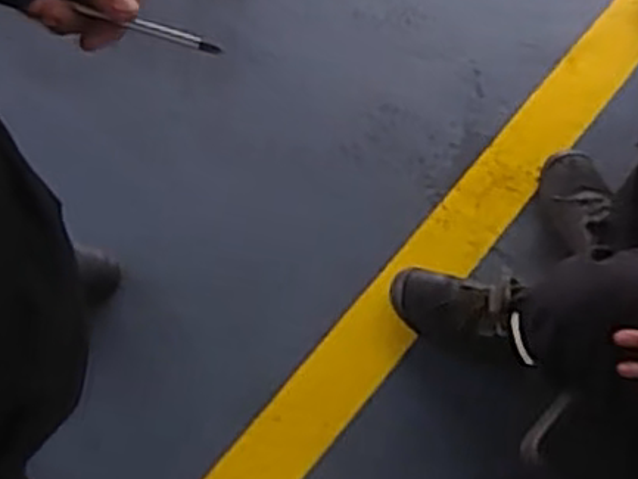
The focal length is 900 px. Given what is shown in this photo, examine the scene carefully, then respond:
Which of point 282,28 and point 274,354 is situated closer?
point 274,354

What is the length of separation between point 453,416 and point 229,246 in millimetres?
442

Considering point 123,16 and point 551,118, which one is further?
point 551,118

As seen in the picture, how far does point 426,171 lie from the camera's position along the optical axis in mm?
1599

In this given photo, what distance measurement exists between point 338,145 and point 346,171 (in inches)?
2.12

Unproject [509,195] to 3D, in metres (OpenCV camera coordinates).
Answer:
(0.325, -0.079, 1.617)

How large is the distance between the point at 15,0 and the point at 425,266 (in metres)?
1.121

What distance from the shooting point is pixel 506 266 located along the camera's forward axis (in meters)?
1.524

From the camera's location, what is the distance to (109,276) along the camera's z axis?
1.401 m

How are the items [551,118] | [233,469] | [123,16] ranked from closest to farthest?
[123,16] < [233,469] < [551,118]

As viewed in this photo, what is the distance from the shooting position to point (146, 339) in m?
1.474

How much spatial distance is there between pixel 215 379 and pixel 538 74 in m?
0.803

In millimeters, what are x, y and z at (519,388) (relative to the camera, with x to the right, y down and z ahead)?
(287, 213, 1396)

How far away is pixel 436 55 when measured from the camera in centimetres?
169.3

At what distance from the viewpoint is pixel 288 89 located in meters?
1.639

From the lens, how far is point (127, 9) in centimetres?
47.3

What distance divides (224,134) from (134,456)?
1.863 ft

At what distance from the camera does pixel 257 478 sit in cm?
143.6

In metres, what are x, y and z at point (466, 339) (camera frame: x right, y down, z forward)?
(0.221, 0.150, 1.445)

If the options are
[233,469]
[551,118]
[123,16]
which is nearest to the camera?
[123,16]

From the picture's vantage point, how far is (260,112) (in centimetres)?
162.5

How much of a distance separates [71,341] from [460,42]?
124.4cm

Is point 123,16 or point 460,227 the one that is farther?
point 460,227
